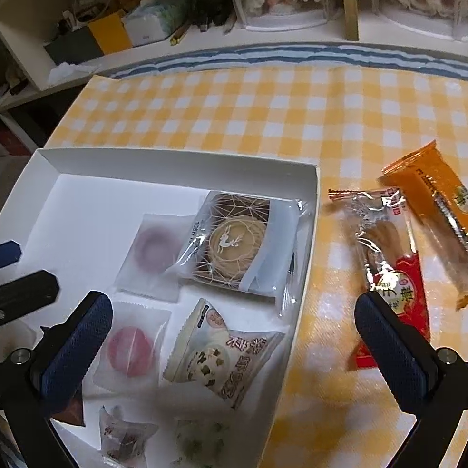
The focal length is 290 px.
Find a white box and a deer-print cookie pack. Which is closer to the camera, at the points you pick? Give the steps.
White box: at (166, 163), depth: about 23.5 cm
Deer-print cookie pack: at (238, 244), depth: about 18.7 cm
Compare the depths: 18.7 < 23.5
Answer: deer-print cookie pack
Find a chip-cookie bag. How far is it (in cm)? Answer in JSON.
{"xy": [228, 353], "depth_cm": 15.5}
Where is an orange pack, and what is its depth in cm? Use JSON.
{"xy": [442, 210], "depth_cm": 16.5}
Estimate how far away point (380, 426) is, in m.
0.13
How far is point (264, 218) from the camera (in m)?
0.19
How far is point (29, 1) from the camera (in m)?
0.43
